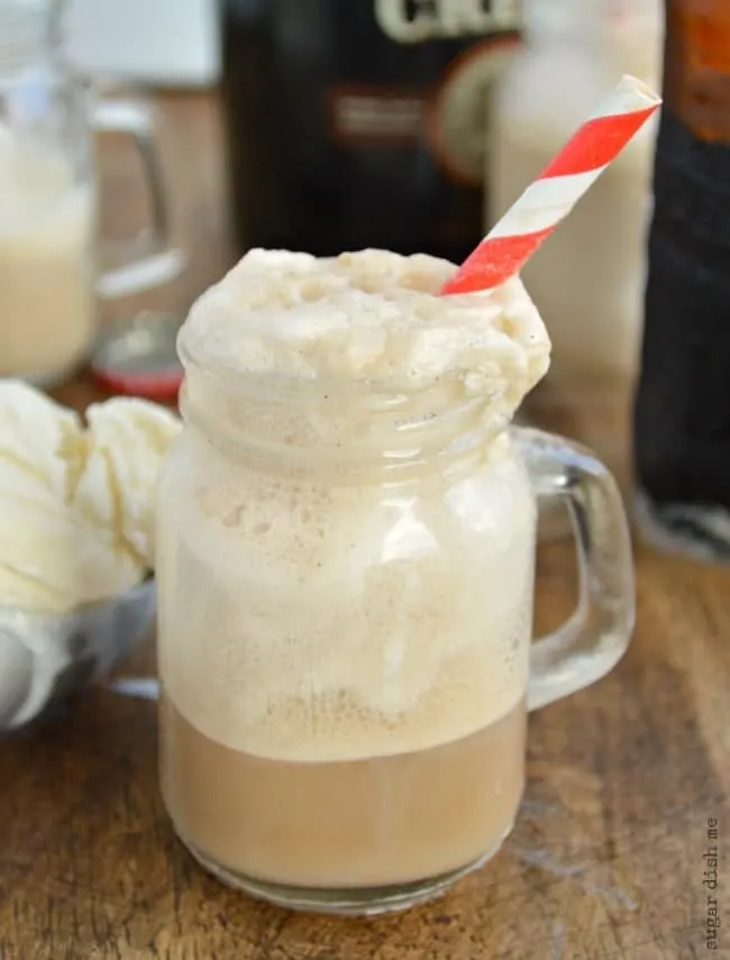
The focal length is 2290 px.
The red and white striped straw at (556, 189) and the red jar lid: which one is nearer to the camera? the red and white striped straw
Where along the depth axis is the glass mug handle at (595, 569), counting from the camera? about 36.0 cm
For my lab report, what is the width of the red and white striped straw at (556, 189)? about 0.6 cm
I'm wondering how far the creamy drink in jar at (354, 578) is from the red jar lid at (139, 356). about 20.5 cm
The length of the creamy drink in jar at (354, 578) is what? about 9.4 cm
Could you estimate how far the creamy drink in jar at (354, 578) is from the camera? about 31.8 cm
